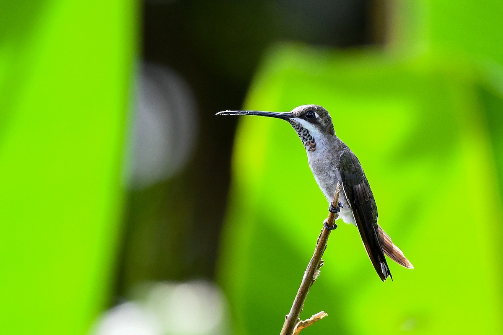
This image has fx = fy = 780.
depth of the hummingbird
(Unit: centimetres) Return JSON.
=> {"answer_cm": 34.7}
